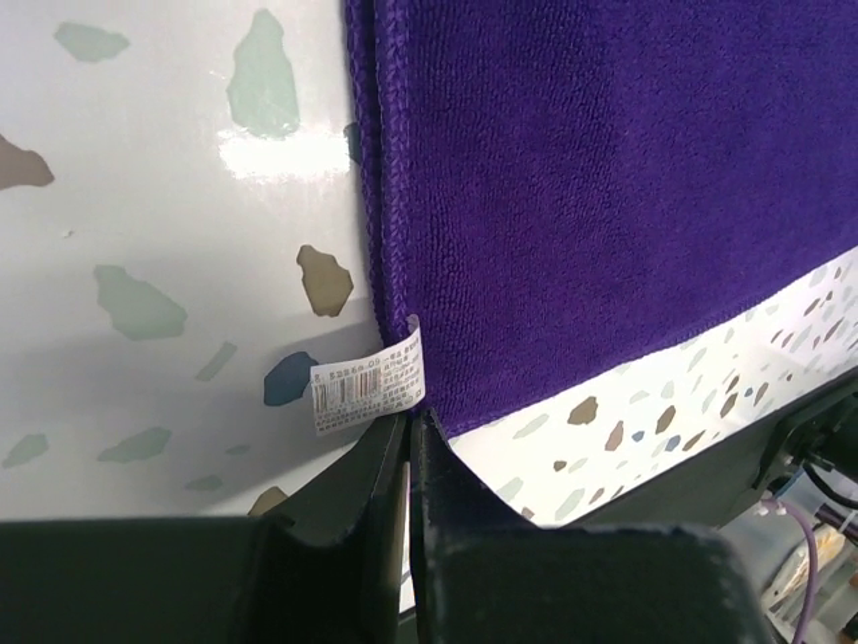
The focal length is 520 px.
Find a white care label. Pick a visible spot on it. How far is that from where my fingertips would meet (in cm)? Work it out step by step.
Where the fingertips would meet: pixel (408, 412), depth ≈ 14.8 cm
White care label: pixel (370, 388), depth ≈ 12.9 cm
Forward = object depth − fingertip depth = 12.9 − 14.8 = -1.9 cm
Right of the fingertips ≈ -0.8 cm
Down from the fingertips ≈ -0.9 cm
Distance = √(forward² + right² + down²) = √((-1.9)² + (-0.8)² + (-0.9)²) = 2.2 cm
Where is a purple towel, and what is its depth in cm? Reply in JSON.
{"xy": [599, 175], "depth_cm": 14.2}
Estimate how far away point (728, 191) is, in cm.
18.1
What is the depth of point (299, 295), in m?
0.115
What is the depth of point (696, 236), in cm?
18.2
